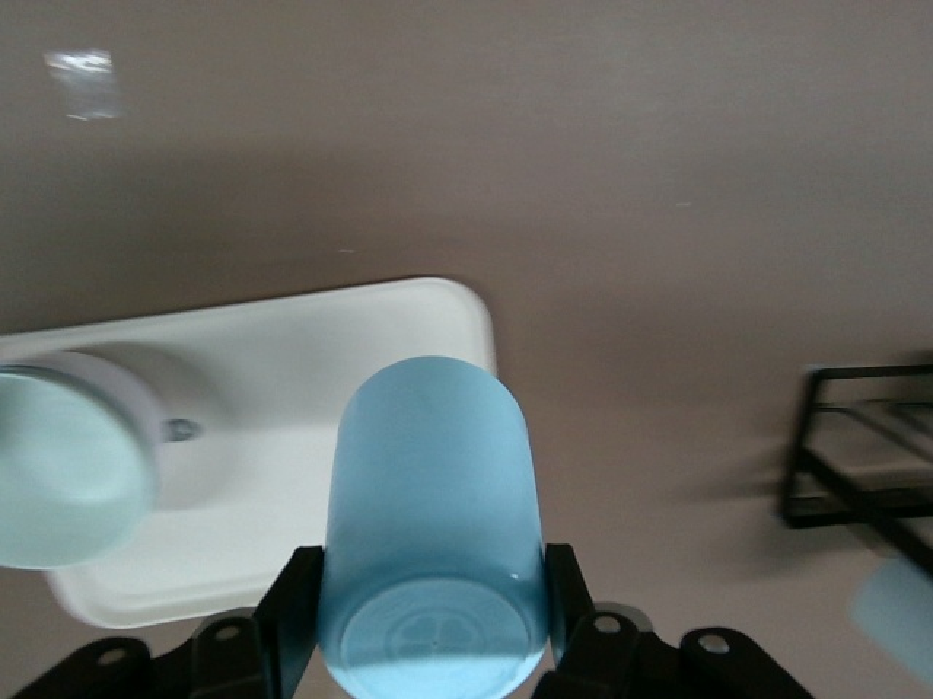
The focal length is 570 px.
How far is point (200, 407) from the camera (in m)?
0.349
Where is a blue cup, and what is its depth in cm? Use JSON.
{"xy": [430, 495], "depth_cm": 14.1}
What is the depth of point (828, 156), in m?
0.338
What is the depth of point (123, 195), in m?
0.299
